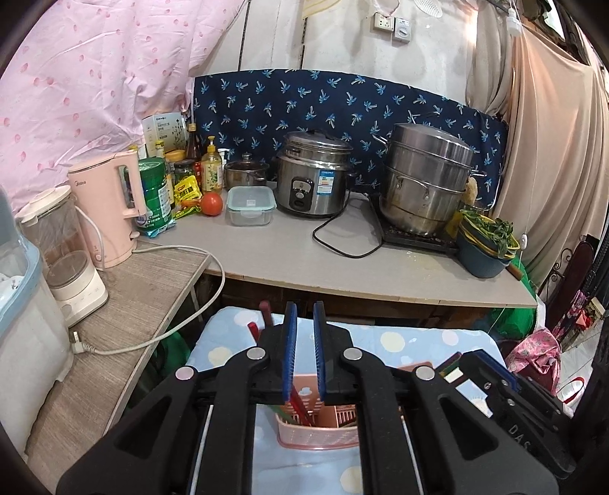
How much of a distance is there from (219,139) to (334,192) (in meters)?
0.61

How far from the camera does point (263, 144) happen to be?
94.9 centimetres

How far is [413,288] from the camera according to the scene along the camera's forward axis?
52.9cm

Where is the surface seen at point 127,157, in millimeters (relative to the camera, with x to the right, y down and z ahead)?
(-371, -186, 357)

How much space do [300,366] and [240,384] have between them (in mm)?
352

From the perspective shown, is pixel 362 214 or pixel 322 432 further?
pixel 362 214

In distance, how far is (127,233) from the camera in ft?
1.44

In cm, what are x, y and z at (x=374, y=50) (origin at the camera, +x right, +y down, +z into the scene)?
(30.8, -86.8, 73.1)

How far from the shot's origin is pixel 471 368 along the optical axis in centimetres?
13.0

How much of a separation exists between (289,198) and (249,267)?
29.1cm

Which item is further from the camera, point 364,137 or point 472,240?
point 364,137

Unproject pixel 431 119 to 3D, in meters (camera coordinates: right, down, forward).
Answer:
(0.531, -0.535, 0.772)

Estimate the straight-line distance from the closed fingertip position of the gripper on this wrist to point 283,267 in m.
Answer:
0.42

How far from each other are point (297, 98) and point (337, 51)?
31.7cm

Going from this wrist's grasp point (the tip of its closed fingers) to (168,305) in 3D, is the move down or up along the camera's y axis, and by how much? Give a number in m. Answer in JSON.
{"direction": "down", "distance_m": 0.072}

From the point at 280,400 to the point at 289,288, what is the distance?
0.45m

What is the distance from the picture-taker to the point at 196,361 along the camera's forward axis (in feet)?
1.15

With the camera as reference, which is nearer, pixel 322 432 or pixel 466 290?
pixel 322 432

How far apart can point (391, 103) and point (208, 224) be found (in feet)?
2.70

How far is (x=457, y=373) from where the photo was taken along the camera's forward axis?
1.152ft

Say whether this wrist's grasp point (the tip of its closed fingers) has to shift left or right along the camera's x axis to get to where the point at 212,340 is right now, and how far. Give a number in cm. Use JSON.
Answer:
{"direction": "left", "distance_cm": 17.8}

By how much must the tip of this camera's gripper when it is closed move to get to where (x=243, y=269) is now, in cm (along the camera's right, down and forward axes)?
(-14.2, 1.8, 39.2)

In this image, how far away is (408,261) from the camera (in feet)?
2.06

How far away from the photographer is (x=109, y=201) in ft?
1.20

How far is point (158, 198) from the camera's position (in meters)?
0.54

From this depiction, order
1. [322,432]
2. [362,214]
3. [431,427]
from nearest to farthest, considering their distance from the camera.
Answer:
[431,427] → [322,432] → [362,214]

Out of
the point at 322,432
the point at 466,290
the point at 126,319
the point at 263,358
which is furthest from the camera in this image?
the point at 466,290
